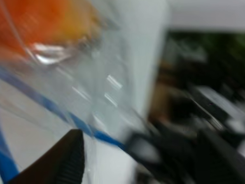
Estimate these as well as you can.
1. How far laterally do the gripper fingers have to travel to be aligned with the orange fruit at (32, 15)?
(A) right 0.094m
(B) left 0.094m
(B) left 0.094m
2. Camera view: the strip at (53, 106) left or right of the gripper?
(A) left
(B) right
(A) left
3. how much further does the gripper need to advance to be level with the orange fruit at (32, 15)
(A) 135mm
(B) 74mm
(A) 135mm
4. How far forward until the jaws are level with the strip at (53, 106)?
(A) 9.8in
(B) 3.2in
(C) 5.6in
(C) 5.6in
